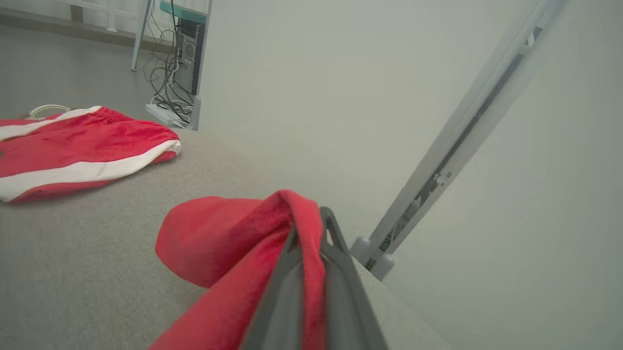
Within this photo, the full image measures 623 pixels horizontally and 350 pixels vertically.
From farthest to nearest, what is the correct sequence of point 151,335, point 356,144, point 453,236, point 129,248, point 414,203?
1. point 356,144
2. point 414,203
3. point 453,236
4. point 129,248
5. point 151,335

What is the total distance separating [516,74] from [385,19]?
28.2 centimetres

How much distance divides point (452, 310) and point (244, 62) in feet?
3.148

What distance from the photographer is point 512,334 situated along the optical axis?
1.559 ft

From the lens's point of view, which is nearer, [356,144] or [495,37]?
[495,37]

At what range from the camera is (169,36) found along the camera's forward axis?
210.4 centimetres

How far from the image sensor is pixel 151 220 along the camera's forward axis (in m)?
0.282

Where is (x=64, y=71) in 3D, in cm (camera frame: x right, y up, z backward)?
(-137.5, 68.5, -127.0)

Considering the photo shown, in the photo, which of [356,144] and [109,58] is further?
[109,58]

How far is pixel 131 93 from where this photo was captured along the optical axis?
4.470 feet

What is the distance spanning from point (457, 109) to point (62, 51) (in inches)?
90.35

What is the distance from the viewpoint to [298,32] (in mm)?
659

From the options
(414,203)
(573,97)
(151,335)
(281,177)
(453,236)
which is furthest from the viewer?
(281,177)

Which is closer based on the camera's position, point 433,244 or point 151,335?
point 151,335

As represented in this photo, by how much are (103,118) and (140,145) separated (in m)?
0.083

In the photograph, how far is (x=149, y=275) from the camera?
0.229 meters

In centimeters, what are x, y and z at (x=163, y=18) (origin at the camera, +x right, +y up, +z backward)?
(-126.4, 150.9, -199.7)

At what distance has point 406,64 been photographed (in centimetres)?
50.4

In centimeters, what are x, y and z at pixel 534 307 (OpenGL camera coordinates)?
(43.2, -22.0, -44.3)

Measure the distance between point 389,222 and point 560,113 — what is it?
0.376 m

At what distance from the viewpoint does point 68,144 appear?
0.996 feet

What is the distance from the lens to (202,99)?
104.8 centimetres

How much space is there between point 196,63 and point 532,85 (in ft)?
5.614
